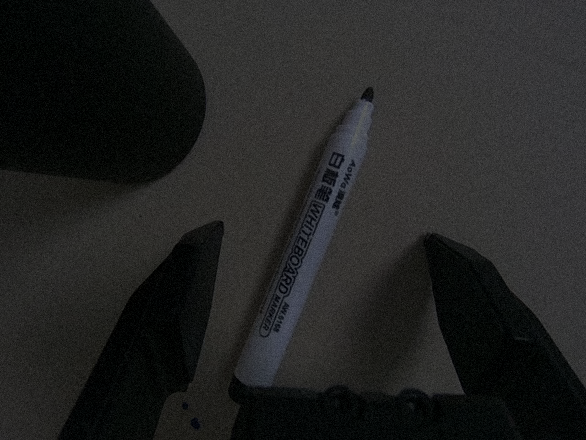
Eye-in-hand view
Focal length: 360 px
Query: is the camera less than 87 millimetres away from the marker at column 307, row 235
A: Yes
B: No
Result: B
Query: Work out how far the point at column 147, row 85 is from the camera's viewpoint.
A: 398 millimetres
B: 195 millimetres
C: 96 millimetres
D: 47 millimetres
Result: C
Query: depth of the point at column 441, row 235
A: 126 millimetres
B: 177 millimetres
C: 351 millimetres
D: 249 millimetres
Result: A
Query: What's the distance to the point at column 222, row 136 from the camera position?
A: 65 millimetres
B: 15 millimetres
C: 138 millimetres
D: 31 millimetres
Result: C
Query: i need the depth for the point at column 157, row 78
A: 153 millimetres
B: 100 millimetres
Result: B
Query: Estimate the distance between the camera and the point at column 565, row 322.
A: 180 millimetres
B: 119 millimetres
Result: B
